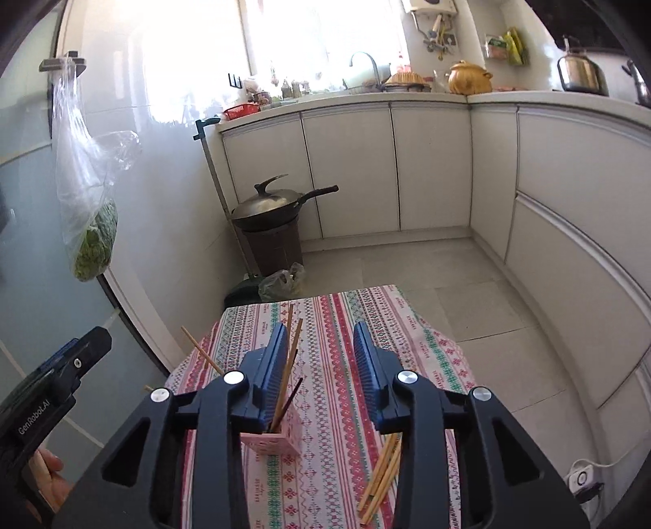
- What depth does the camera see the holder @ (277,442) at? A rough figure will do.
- 11 inches
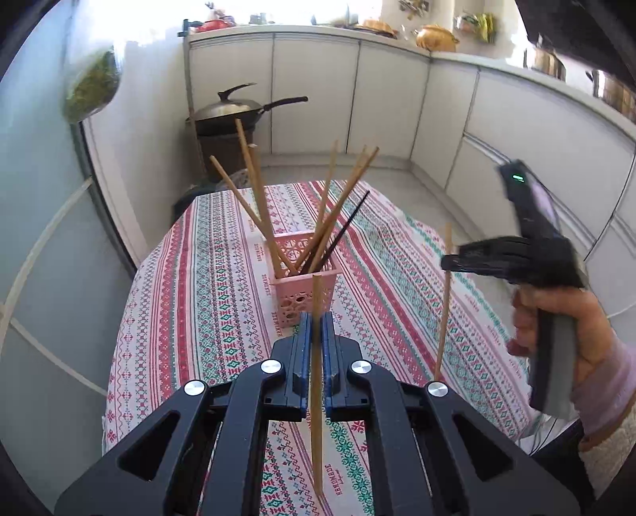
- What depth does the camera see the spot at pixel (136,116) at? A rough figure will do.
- 19 inches
